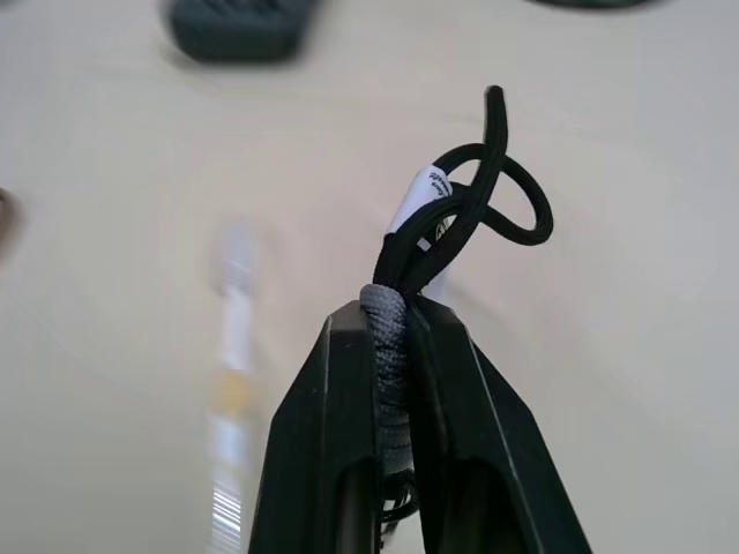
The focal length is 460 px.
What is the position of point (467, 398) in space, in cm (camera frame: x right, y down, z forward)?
(1.4, 1.7, 6.4)

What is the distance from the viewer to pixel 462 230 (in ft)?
0.318

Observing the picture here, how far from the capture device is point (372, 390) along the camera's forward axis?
0.211 feet

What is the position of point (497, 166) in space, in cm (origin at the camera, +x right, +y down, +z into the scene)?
(3.1, -2.5, 10.4)

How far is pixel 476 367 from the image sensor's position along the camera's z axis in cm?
6.8

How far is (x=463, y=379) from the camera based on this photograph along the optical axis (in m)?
0.066

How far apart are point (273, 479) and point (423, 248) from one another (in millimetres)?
55

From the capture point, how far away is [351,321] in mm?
79

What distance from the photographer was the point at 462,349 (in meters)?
0.071

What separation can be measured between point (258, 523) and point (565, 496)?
0.124 feet

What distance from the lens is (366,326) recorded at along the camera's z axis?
0.256 feet

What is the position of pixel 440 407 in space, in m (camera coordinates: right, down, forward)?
(0.011, 0.018, 0.063)

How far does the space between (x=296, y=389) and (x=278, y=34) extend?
29.7 centimetres

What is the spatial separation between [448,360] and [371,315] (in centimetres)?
2.1

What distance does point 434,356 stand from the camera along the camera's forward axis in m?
0.070

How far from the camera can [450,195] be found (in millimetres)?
99
